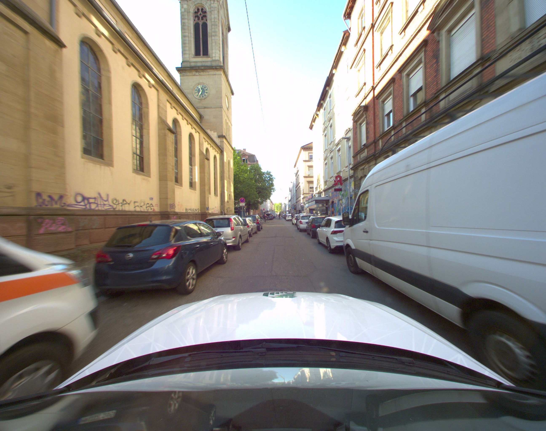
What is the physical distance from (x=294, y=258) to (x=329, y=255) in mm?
1456

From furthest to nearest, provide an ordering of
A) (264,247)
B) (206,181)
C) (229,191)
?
(229,191) > (206,181) > (264,247)

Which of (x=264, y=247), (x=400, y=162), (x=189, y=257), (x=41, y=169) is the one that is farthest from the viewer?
(x=264, y=247)

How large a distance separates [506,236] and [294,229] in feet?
58.9

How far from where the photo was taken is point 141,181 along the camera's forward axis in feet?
32.9

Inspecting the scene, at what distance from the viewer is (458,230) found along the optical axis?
211cm

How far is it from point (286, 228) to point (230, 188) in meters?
10.1

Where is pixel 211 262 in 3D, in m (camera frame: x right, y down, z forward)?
(-1.69, 1.25, 5.30)

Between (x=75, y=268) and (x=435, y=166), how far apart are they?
12.8ft

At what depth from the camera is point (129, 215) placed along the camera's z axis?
9007 millimetres

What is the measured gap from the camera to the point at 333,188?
2135 cm

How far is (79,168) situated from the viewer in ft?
22.6

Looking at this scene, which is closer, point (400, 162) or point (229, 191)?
point (400, 162)

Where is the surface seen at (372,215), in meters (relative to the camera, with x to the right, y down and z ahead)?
(1.86, 0.02, 3.96)

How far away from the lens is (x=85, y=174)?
7096 mm

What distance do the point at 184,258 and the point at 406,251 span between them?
12.4 ft

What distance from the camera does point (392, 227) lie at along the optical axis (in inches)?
130

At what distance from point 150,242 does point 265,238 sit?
9163 mm

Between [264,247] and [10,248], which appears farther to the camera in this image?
[264,247]

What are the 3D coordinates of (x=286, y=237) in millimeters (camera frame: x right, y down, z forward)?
(593, 1479, 13110)

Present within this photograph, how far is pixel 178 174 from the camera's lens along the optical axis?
14.2m

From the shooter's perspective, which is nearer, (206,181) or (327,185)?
(206,181)

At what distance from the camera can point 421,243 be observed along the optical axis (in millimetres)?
2629
